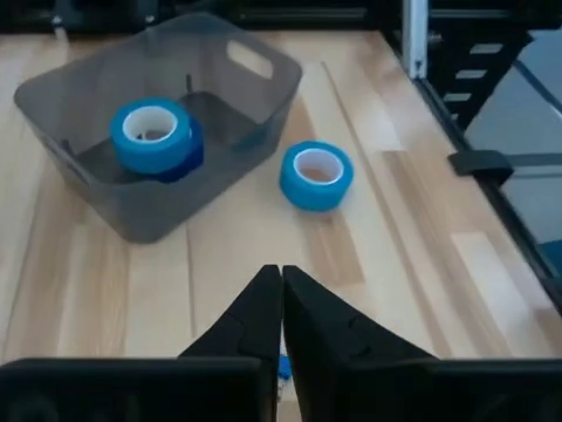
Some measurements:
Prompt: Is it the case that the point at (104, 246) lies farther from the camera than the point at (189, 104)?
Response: no

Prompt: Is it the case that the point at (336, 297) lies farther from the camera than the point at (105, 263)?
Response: no

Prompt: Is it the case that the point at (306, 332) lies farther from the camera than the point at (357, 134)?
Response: no

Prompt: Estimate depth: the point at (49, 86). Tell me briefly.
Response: Looks like 27.8 centimeters.

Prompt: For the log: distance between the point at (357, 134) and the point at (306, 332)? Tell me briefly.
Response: Best guess: 34.9 centimeters.

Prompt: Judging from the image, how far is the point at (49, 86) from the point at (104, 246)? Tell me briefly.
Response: About 13.2 centimeters, straight-line.

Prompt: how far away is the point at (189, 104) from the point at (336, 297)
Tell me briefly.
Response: Straight line: 35.4 centimeters.

